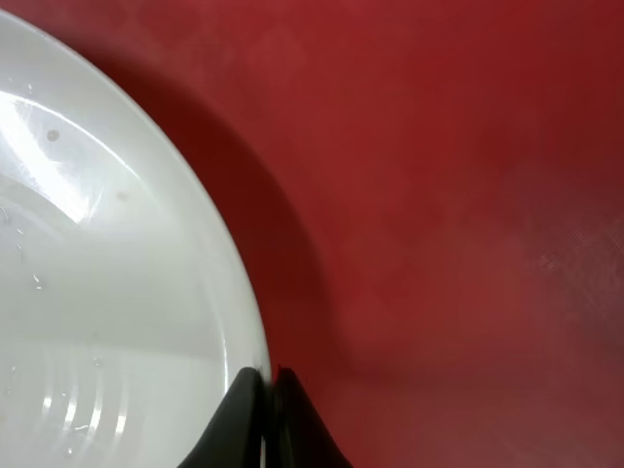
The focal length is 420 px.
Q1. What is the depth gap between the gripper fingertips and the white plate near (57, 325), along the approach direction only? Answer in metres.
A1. 0.02 m.

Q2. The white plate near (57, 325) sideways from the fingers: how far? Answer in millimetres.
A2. Left by 55 mm.

